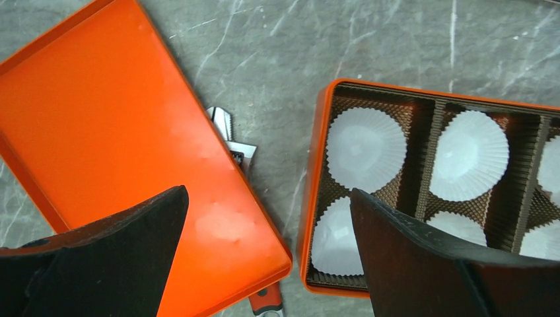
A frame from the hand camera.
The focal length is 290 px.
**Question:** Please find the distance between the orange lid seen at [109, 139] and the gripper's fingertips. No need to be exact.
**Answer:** 23 cm

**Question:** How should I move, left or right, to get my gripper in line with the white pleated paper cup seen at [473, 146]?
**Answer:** right

